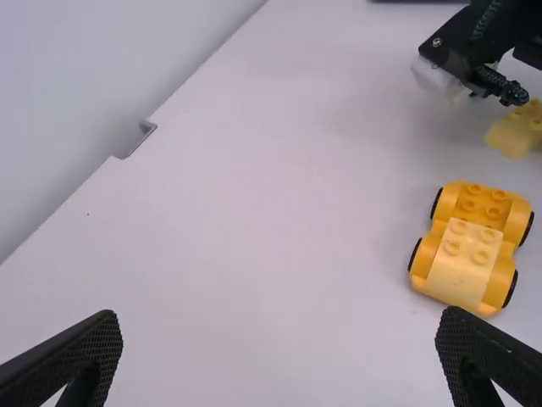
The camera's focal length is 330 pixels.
Q: Determine whether the small yellow plastic block at (463, 263) is positioned to the right of the gripper in the frame. Answer yes or no.
A: Yes
Q: Along the approach axis, how far is the small yellow plastic block at (463, 263) ahead of the jaws, in meters?
A: 0.095
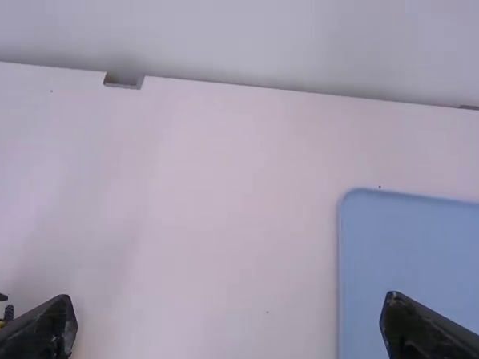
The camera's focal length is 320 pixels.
Q: Determine whether the blue tray at (413, 244) is positioned to the right of the gripper in the frame. Answer yes or no.
A: Yes
Q: Along the approach axis, how far is the blue tray at (413, 244) ahead of the jaws, in meters?
A: 0.265
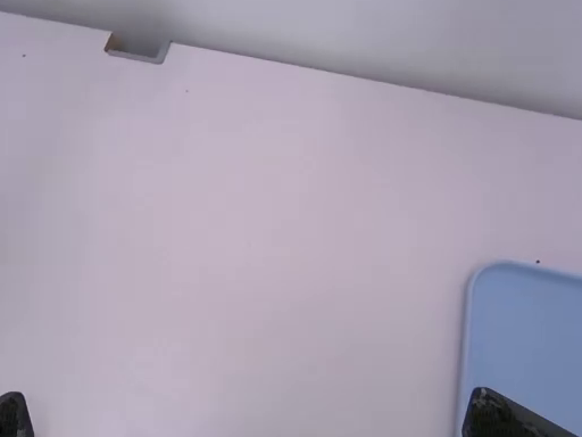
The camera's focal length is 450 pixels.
Q: Determine whether the blue tray at (535, 329) is positioned to the right of the gripper in the frame. Answer yes or no.
A: Yes
Q: Along the approach axis, how far is the blue tray at (535, 329) ahead of the jaws, in meters?
A: 0.223
